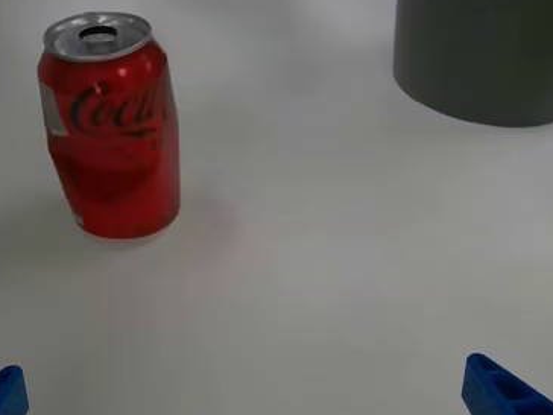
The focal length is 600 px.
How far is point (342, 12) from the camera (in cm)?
64.2
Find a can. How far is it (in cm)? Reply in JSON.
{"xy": [110, 119], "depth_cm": 29.5}
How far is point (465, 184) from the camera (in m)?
0.408
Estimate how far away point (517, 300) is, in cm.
32.8
